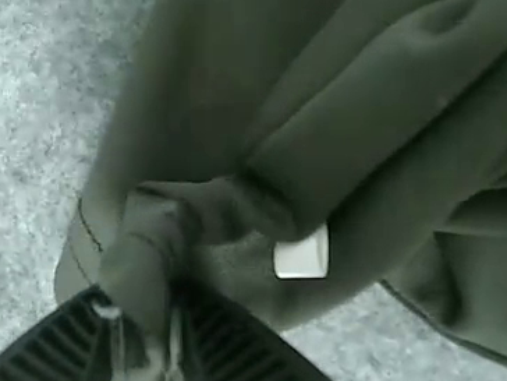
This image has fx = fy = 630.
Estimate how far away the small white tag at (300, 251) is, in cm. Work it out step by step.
Physical size ≈ 1.2 cm
Edge pixels: (272, 251), (329, 251)
Size in the image = 329 − 272 = 57 px
Depth = focal length × physical size ÷ size in the image = 630 × 1.2 ÷ 57 = 13.3 cm
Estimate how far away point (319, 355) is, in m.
0.163
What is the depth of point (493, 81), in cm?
12.1
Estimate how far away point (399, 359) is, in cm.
16.0
